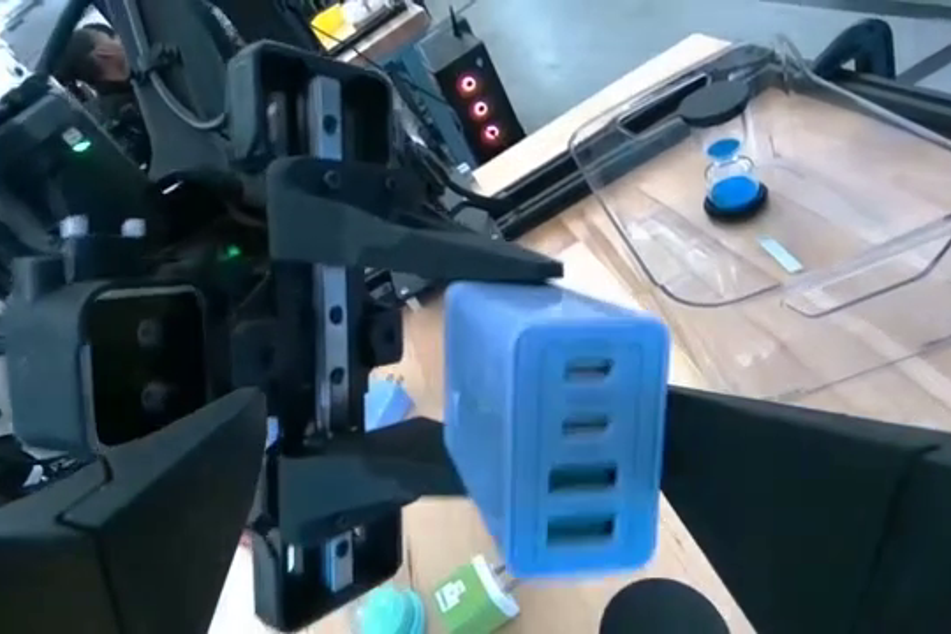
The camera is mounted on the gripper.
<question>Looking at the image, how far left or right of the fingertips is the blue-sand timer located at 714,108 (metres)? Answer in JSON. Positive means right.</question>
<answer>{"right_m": 0.211}</answer>
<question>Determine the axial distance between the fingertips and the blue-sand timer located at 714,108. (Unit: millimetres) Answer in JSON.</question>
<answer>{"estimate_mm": 338}</answer>
